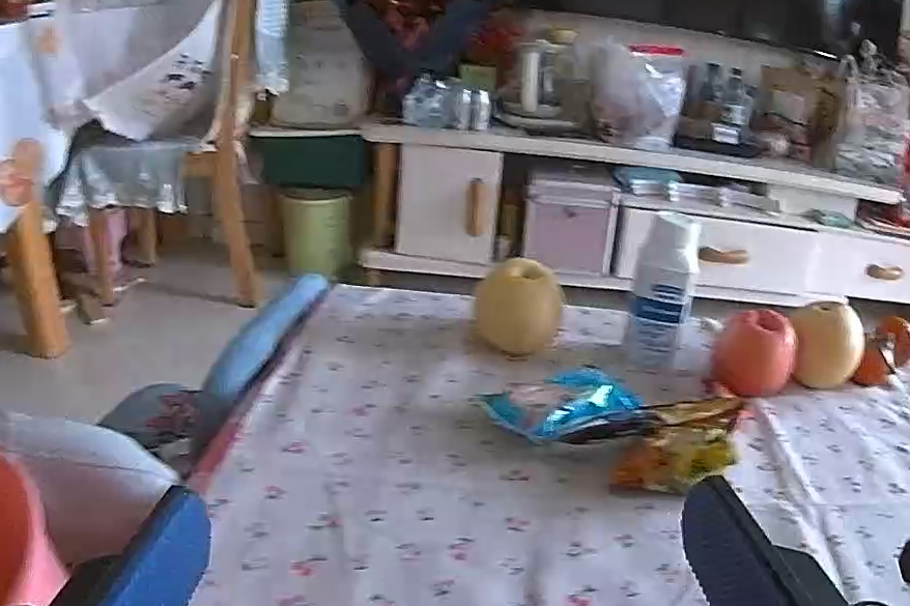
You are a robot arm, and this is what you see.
From the camera's view, the space between the white bottle located at 662,301 and the yellow pear lies on which side of the white bottle located at 662,301, right or left?
Answer: left
If the yellow pear and the white bottle located at 662,301 traded places, would the yellow pear end up to the right or left of the white bottle located at 662,301?
Answer: right
Is a right pan the correct fix for the red apple being off-centre?
Answer: yes
Bucketing x into two bins where bin 0 is the right half, which does the red apple fall in, column 1 or column 0?
Answer: column 0
